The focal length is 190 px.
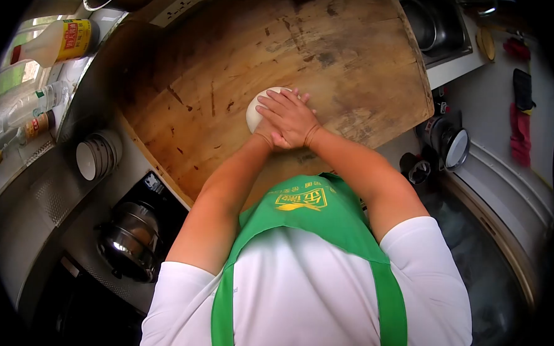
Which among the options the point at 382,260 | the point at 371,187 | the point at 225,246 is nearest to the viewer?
the point at 382,260

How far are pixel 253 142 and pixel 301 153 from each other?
7.76 inches

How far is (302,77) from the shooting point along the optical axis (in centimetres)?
46.5

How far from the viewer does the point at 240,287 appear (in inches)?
7.01

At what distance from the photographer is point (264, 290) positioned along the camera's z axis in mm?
172

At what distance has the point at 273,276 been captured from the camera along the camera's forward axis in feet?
0.615

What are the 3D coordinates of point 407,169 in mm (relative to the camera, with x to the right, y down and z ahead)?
(1154, -30, 1420)

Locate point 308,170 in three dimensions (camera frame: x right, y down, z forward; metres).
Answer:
(0.100, -0.010, 0.607)

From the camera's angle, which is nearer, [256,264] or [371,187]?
[256,264]

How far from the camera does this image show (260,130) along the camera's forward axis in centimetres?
46.7

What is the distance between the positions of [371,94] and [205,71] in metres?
0.477

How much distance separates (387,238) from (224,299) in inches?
8.30

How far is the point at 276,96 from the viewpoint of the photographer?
42.8cm

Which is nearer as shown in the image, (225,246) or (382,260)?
(382,260)

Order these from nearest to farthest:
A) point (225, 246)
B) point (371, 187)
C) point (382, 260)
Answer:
point (382, 260)
point (225, 246)
point (371, 187)

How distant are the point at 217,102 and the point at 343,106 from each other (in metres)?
0.355

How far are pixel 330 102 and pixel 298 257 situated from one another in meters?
0.443

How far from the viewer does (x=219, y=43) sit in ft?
1.314

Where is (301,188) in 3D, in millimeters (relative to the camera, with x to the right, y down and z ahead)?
(53, 33, 407)

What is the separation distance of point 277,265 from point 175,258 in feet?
0.474

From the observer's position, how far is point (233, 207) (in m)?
0.308

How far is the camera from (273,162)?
0.587 meters
